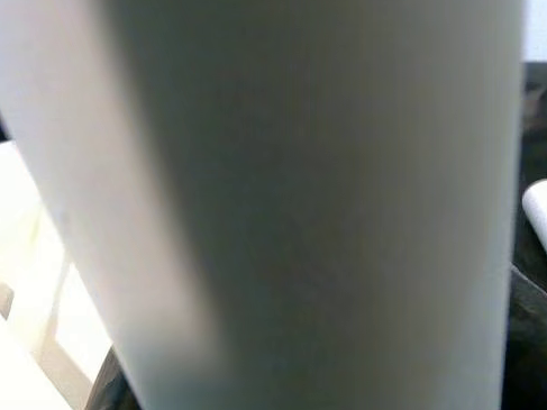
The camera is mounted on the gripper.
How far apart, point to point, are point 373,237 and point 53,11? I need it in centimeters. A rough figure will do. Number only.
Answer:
4
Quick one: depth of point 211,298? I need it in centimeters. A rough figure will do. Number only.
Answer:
5
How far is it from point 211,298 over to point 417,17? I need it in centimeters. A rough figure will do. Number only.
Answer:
4
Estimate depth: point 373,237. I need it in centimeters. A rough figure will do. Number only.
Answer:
5
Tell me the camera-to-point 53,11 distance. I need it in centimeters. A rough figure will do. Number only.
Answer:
5
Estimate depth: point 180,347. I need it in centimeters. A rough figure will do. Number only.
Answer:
6
